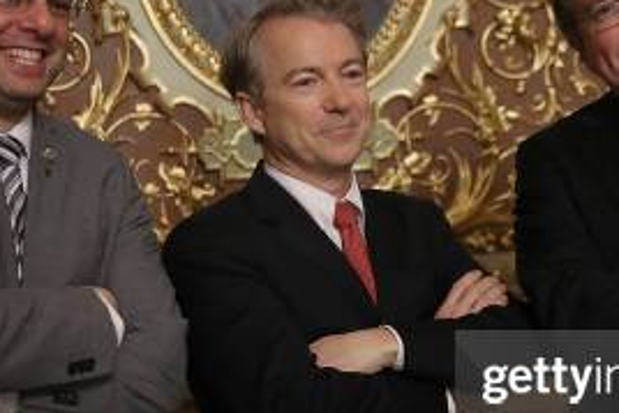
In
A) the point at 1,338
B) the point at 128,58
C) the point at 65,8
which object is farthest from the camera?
the point at 128,58

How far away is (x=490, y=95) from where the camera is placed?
3.39m

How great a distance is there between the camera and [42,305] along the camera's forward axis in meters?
1.75

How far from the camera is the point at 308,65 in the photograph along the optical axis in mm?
2020

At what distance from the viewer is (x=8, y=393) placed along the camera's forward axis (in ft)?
5.80

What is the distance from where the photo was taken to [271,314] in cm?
188

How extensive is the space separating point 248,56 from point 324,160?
0.76 ft

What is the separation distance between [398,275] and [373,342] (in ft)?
0.67

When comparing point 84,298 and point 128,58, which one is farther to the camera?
point 128,58

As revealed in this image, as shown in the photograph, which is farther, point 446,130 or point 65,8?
point 446,130

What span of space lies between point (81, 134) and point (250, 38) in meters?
0.33

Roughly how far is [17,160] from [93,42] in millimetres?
1282

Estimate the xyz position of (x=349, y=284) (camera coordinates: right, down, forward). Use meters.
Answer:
(0.07, 0.13, 1.97)

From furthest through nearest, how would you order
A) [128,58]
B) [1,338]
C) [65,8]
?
[128,58]
[65,8]
[1,338]

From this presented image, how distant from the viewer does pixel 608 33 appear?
2063 millimetres

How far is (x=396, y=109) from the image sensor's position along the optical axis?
3.35m

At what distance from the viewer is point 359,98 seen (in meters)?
2.02

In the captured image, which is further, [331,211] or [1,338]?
[331,211]

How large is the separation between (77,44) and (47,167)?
128 cm

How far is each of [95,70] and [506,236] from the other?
4.00 feet

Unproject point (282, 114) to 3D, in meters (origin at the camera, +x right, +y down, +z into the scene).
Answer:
(-0.04, -0.15, 2.02)

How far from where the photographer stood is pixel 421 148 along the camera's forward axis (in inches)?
132

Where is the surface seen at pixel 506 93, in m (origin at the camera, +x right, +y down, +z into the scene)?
(0.56, -0.32, 3.42)
